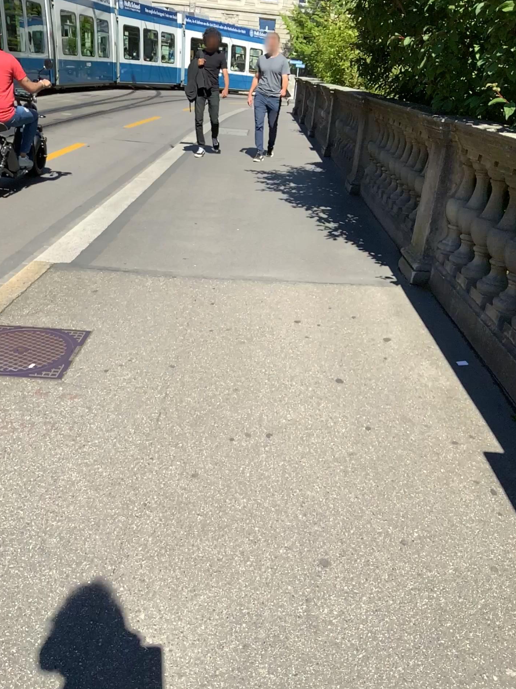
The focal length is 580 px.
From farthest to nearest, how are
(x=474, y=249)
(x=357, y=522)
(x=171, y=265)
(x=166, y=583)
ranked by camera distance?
1. (x=171, y=265)
2. (x=474, y=249)
3. (x=357, y=522)
4. (x=166, y=583)

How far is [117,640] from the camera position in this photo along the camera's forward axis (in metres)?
1.43

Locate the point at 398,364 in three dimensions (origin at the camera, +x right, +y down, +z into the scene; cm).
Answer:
(70, 10, 290)

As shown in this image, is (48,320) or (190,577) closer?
(190,577)

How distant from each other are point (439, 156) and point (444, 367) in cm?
165

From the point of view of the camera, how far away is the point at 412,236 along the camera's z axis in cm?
423

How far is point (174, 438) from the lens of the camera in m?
2.21

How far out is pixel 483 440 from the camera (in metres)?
2.31

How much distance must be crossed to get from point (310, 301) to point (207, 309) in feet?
2.15

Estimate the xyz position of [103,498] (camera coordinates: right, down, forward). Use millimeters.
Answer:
(-500, 497, 1888)

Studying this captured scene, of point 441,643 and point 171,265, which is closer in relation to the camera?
point 441,643

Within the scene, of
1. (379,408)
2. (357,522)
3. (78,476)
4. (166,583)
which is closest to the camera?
(166,583)

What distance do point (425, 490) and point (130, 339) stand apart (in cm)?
162

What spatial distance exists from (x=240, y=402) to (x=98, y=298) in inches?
53.7

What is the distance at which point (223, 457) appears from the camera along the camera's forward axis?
212 centimetres

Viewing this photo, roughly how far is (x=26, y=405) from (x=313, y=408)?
1.17 metres

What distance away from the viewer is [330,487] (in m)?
2.01

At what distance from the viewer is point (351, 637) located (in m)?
1.47

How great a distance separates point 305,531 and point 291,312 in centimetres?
177

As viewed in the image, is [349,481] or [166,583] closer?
[166,583]

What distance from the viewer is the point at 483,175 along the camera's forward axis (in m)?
3.26

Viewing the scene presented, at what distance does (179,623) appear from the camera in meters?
1.48

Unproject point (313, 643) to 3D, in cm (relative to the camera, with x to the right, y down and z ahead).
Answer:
(14, 74, 145)
